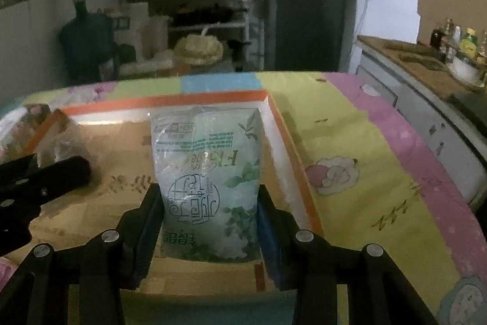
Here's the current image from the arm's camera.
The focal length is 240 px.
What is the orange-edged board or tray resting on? It is resting on a table covered with a colorful patterned cloth.
Looking at the item at x=211, y=169, how wide is it in metres? Roughly is fine. Use a full sentence. Edge to edge, the item at x=211, y=169 spans 0.05 m.
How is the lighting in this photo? Dim and a bit hazy
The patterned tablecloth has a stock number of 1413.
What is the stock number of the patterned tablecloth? 1413
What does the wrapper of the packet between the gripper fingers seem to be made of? It seems to be made of thin, shiny plastic.
